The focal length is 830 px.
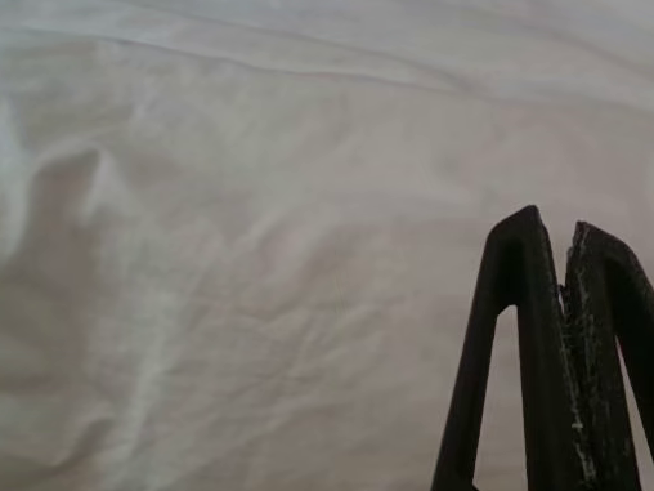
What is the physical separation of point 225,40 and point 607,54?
0.18 metres

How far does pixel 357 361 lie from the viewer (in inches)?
12.60

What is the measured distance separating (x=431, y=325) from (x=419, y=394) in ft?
0.09

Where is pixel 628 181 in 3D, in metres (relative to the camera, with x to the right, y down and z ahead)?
(0.120, -0.026, 0.318)

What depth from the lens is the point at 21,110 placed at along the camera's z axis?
0.40m

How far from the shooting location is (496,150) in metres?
0.34

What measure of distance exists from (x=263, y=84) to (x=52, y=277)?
0.12m

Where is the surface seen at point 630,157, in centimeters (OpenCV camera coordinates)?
(12.2, -3.6, 32.4)

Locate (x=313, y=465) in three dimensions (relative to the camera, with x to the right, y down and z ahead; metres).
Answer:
(-0.005, 0.085, 0.325)

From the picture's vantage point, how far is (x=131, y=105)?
39.7cm

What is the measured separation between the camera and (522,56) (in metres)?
0.40

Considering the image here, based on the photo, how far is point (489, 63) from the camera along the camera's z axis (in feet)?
1.30

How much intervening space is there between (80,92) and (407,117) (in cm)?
14.7

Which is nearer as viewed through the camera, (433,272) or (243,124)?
(433,272)

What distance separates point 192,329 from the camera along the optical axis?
1.126 ft

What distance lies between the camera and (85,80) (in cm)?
40.9

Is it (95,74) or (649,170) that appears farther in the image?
(95,74)

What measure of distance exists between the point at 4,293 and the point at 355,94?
0.547 feet

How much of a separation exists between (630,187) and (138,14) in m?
0.27

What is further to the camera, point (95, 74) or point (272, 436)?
point (95, 74)

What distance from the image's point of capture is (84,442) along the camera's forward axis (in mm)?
375
